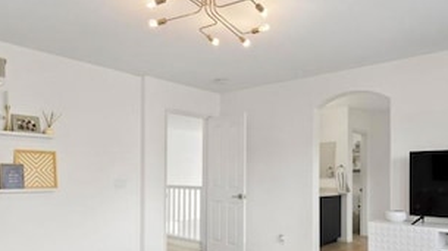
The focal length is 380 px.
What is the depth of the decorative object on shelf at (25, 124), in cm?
370.0
